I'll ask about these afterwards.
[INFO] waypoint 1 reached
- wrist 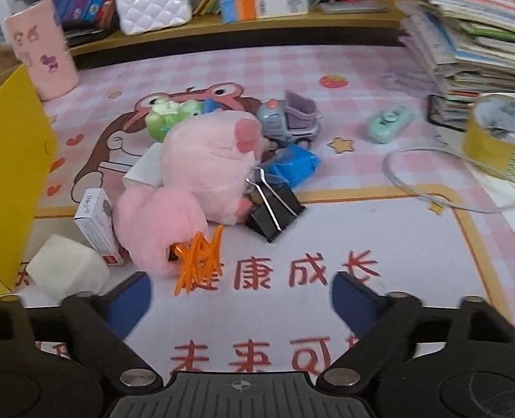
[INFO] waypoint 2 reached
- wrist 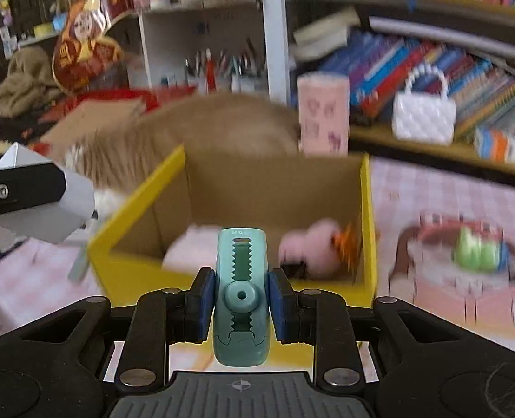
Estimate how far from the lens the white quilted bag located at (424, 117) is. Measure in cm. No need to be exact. ~58 cm
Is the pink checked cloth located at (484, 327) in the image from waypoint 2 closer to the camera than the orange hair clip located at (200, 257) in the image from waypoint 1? no
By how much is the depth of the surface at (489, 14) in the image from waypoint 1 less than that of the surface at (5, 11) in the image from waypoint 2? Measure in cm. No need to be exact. 105 cm
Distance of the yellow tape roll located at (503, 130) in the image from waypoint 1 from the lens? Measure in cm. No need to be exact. ~31 cm
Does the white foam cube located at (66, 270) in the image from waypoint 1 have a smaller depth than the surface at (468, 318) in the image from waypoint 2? yes
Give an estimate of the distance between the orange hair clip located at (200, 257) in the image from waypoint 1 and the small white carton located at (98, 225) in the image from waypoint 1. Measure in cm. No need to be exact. ~8 cm
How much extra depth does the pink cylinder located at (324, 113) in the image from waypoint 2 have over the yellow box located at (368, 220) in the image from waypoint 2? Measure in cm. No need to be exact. ~24 cm
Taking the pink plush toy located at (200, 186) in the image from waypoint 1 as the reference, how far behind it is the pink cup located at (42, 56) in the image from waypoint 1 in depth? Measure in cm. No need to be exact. ~19 cm
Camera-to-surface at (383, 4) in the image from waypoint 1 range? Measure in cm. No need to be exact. ~54 cm
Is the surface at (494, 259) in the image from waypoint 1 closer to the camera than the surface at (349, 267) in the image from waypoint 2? yes
